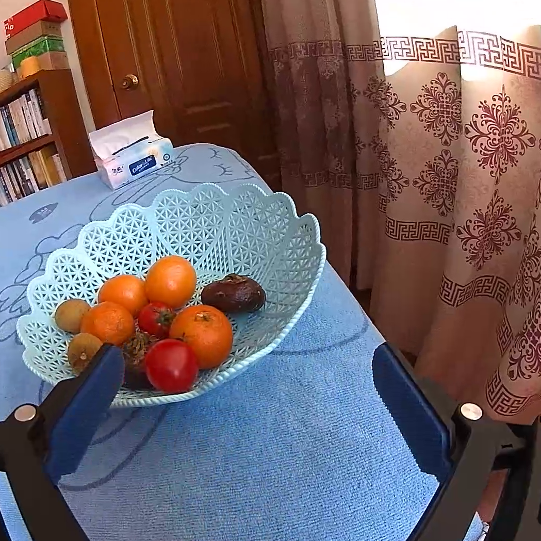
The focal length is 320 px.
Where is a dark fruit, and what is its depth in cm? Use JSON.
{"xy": [235, 293], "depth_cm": 19.4}
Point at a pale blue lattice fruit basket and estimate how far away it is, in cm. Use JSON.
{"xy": [247, 230], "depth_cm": 26.6}
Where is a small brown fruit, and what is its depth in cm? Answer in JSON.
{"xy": [69, 314], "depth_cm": 19.3}
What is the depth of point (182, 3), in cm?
95.1
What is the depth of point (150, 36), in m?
1.016
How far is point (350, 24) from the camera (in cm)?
66.3
